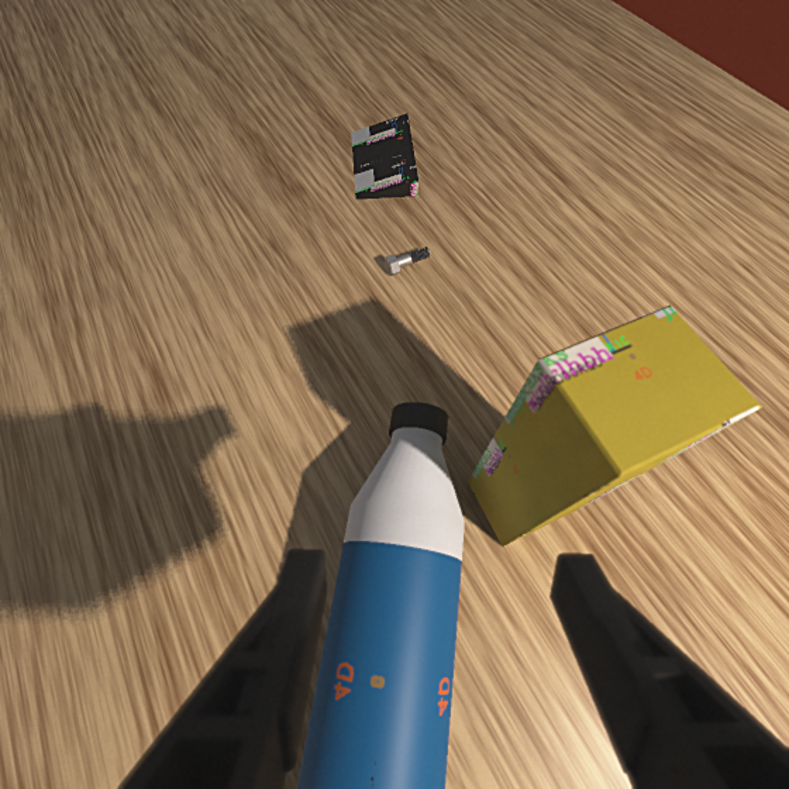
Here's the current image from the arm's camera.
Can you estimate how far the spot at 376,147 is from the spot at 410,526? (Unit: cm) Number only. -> 31.7
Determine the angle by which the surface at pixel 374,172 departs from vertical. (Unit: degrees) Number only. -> 73
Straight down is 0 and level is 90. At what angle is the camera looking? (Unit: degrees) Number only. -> 26
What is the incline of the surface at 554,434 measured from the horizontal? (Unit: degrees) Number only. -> 90
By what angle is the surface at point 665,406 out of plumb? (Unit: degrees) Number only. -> 90
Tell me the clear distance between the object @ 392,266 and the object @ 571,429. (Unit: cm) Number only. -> 14.9
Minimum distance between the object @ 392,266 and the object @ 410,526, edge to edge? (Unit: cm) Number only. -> 11.4
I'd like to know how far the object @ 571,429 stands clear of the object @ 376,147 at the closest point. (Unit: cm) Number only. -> 22.0
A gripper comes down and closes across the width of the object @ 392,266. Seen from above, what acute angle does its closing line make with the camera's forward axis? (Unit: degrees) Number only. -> 26
